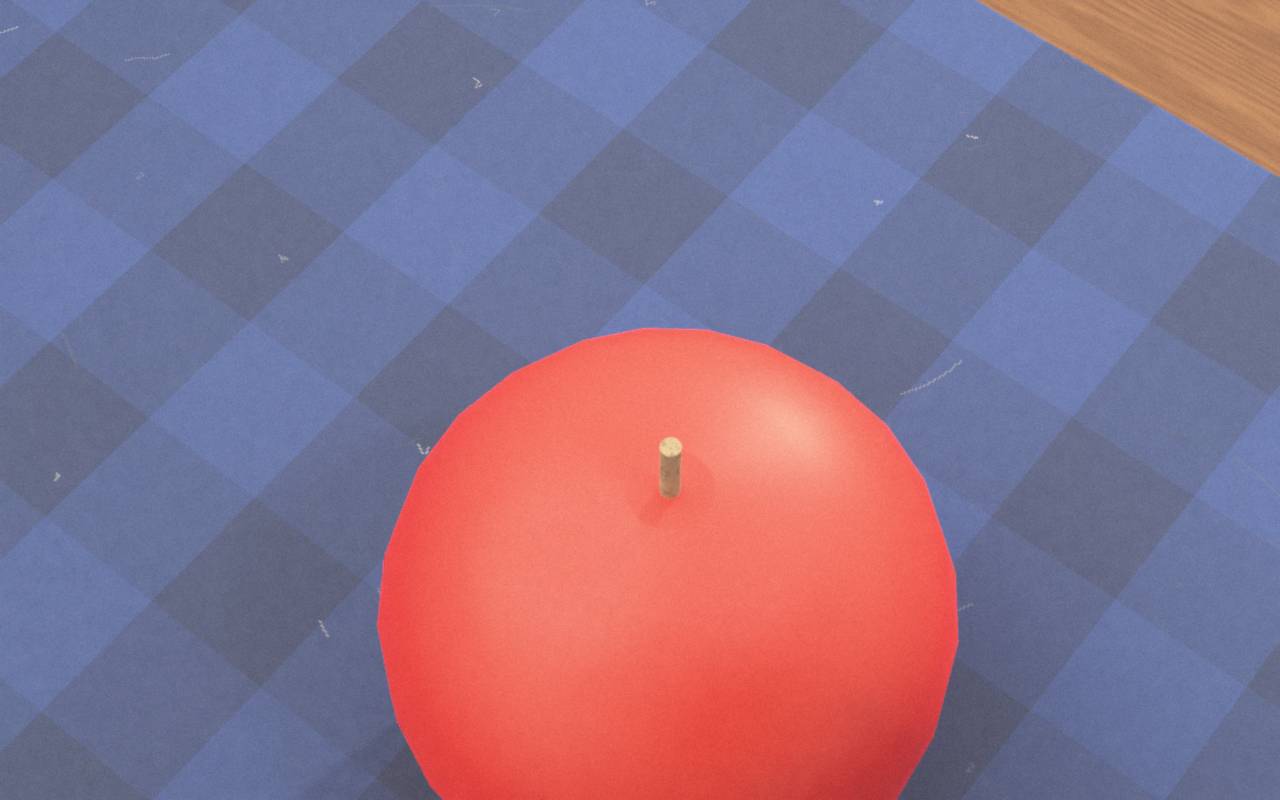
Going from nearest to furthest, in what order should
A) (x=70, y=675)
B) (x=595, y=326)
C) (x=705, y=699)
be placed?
(x=705, y=699), (x=70, y=675), (x=595, y=326)

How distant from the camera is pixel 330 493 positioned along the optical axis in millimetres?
348

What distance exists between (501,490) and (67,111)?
14.7 cm

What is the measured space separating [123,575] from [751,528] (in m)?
0.115

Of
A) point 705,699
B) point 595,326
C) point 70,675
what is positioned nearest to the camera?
point 705,699

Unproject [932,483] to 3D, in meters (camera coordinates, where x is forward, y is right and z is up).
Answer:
(0.349, 0.044, -0.013)

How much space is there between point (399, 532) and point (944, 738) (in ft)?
0.291

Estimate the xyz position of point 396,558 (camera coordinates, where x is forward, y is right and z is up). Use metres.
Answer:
(0.288, -0.030, -0.020)

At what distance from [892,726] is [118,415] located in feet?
0.461

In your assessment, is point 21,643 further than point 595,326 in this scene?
No

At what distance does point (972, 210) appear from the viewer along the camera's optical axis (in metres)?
0.374

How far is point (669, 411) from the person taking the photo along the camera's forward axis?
0.277m

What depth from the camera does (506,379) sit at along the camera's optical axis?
0.981 feet

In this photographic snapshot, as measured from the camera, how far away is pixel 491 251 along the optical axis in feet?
1.215

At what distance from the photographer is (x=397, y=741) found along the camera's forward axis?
0.328m

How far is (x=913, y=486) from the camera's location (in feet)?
0.945

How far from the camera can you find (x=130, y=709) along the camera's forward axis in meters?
0.331

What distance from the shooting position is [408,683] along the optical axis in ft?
0.927

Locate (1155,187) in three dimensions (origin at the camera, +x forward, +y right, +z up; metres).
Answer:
(0.376, 0.084, 0.035)

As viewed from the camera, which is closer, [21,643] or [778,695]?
[778,695]

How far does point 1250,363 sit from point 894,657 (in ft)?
0.370

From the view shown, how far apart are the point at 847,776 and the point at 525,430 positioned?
57mm
